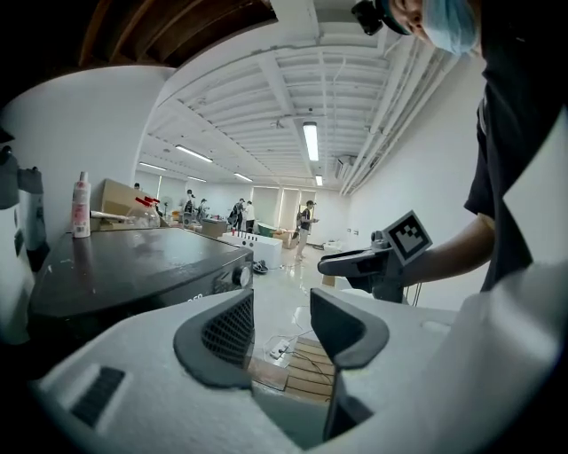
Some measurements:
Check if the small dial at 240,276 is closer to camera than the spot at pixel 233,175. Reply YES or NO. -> YES
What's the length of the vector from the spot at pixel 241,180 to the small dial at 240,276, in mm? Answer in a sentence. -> In the real scene, the spot at pixel 241,180 and the small dial at 240,276 are separated by 5084 millimetres, point to point.
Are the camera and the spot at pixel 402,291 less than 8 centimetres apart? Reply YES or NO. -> NO
